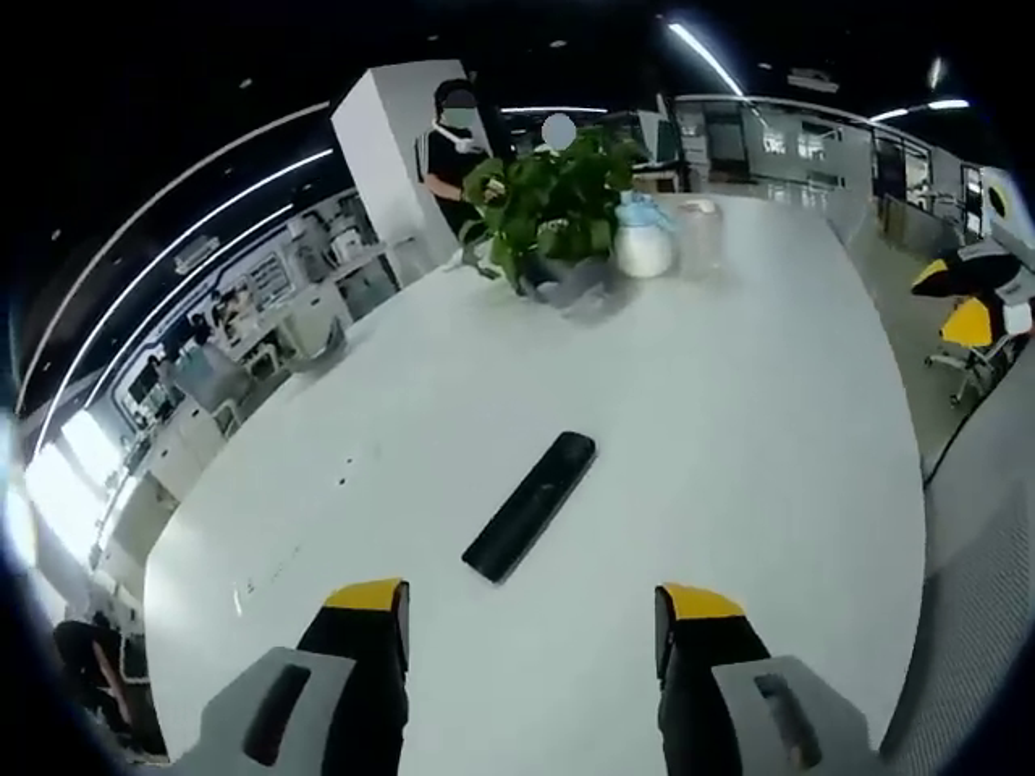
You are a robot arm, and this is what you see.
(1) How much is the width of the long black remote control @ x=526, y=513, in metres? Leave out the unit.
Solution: 0.040
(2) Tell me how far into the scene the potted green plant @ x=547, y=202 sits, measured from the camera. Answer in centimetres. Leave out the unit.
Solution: 45.9
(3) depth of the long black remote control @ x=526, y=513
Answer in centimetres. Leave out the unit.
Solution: 27.0
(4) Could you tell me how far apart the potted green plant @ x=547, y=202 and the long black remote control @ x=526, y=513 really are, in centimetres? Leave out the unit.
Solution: 45.2
